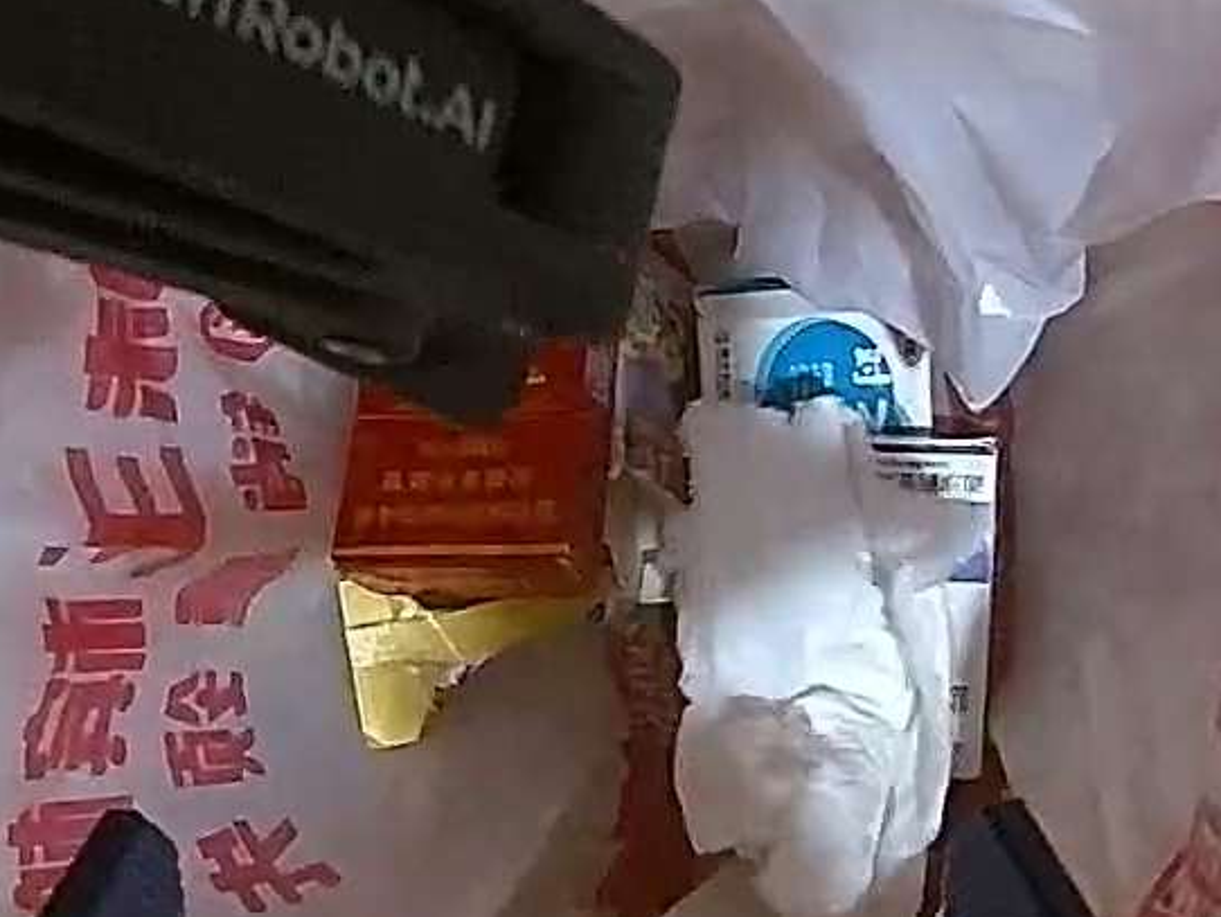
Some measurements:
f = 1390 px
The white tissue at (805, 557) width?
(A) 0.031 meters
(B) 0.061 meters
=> B
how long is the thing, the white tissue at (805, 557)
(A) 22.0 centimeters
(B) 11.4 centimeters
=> B
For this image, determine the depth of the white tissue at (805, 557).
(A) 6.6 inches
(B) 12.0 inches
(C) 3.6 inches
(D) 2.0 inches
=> B
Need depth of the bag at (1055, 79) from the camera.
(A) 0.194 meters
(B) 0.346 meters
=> A
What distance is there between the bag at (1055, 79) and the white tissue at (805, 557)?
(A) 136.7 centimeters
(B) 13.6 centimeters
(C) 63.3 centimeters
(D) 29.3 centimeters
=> B
